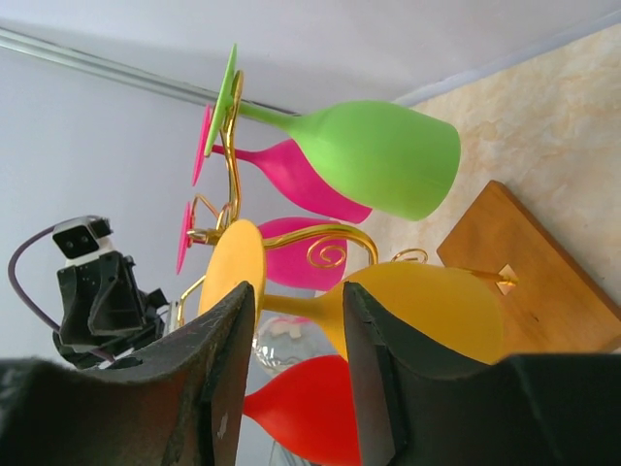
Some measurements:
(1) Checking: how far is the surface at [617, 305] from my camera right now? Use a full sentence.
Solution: From where the picture was taken, the surface at [617, 305] is about 31.6 cm away.
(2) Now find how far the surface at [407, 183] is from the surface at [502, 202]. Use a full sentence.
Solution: The actual distance between the surface at [502, 202] and the surface at [407, 183] is close to 22.2 cm.
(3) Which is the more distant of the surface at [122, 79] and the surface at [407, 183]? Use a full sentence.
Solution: For the surface at [122, 79] versus the surface at [407, 183], the deeper object is the surface at [122, 79].
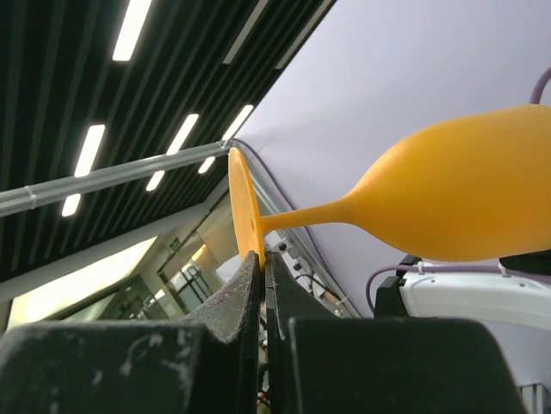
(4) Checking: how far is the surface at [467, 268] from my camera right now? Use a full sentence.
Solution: From where the picture was taken, the surface at [467, 268] is about 39.5 cm away.
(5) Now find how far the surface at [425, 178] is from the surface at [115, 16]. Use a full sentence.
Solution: The actual distance between the surface at [115, 16] and the surface at [425, 178] is close to 218.4 cm.
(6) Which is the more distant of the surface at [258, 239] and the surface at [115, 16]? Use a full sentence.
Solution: For the surface at [258, 239] versus the surface at [115, 16], the deeper object is the surface at [115, 16].
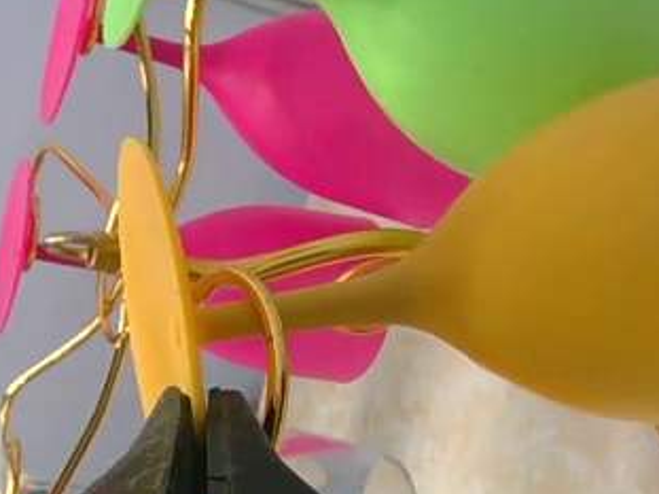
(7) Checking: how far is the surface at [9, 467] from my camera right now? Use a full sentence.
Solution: From where the picture was taken, the surface at [9, 467] is about 28.0 cm away.
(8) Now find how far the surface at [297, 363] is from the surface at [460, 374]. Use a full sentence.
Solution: The actual distance between the surface at [460, 374] and the surface at [297, 363] is close to 26.6 cm.
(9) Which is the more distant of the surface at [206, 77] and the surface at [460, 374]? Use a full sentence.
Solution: For the surface at [206, 77] versus the surface at [460, 374], the deeper object is the surface at [460, 374].
